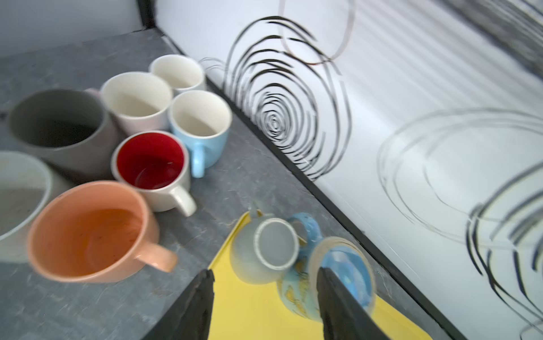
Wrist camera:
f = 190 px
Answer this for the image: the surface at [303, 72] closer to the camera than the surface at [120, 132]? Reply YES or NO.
NO

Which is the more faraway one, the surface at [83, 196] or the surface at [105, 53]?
the surface at [105, 53]

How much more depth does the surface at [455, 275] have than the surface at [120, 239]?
6.5 centimeters

